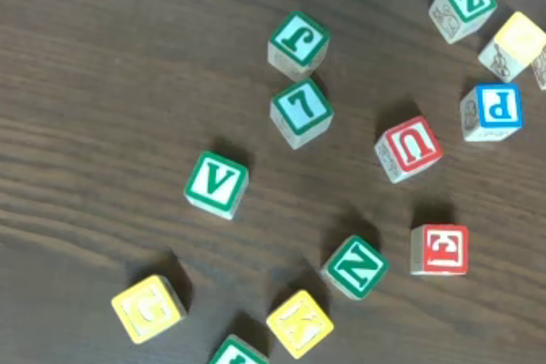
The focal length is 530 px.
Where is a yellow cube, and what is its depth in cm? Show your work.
Location: (299, 324)
Edges: (283, 303), (316, 344)
Span in the image = sqrt((316 - 283)^2 + (344 - 303)^2) = 53 px
Real span: about 3.1 cm
Depth = focal length * real span / span in the image = 530 * 3.1 / 53 = 31.0 cm
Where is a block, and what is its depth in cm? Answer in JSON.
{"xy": [462, 7], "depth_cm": 35.7}
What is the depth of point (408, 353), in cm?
35.1
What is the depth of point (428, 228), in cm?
33.3
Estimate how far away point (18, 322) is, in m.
0.324
